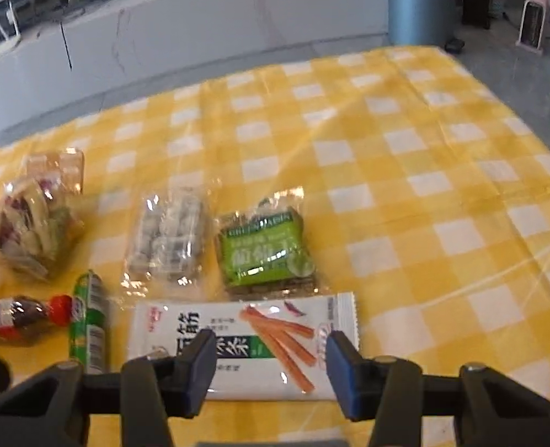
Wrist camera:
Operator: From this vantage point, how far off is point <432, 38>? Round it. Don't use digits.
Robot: One hundred twenty-four centimetres.
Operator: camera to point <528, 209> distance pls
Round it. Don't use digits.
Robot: Twenty-seven centimetres.
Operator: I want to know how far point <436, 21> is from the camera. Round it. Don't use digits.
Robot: One hundred nineteen centimetres.
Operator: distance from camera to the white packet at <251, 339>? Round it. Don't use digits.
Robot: Twenty-two centimetres.
